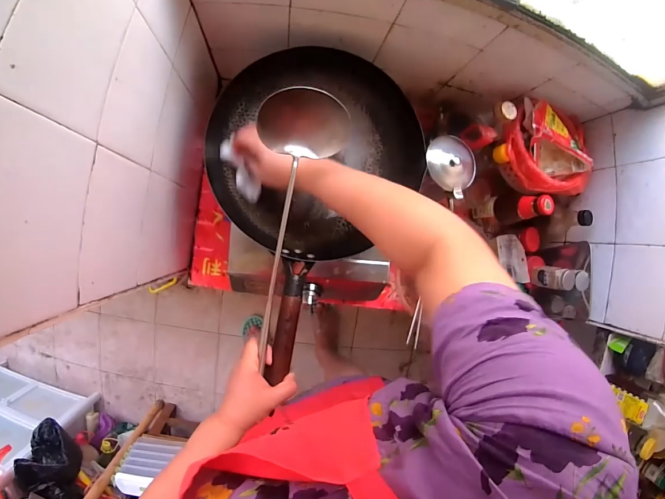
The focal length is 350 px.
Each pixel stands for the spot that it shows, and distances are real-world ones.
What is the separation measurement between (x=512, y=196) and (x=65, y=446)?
1278mm

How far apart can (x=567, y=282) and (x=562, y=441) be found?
584 millimetres

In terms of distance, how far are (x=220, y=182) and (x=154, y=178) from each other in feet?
0.343

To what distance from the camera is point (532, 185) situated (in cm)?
56.8

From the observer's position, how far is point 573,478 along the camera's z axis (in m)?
0.108

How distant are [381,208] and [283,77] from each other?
29.1 cm

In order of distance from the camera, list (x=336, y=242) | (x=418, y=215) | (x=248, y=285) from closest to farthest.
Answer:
1. (x=418, y=215)
2. (x=336, y=242)
3. (x=248, y=285)

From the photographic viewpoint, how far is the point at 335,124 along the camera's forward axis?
0.393 meters

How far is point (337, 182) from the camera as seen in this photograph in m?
0.435

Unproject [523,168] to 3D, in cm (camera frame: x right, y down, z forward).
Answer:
(36.2, -15.2, 58.2)

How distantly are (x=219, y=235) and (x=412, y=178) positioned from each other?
0.396 meters

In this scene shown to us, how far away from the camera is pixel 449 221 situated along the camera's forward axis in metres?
0.354

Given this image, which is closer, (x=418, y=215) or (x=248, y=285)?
(x=418, y=215)

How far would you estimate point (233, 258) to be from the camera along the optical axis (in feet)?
2.006

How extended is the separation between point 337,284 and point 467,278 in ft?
1.138

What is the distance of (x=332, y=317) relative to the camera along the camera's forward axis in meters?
1.275

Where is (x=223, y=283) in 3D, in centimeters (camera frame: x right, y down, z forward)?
(-22.8, 7.1, 71.2)

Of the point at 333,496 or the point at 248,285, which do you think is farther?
the point at 248,285

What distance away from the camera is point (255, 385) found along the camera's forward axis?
0.415 meters

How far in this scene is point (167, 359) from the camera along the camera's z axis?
1178 millimetres

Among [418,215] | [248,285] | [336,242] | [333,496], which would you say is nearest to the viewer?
[333,496]

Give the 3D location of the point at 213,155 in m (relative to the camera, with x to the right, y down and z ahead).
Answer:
(-0.175, -0.142, 0.494)
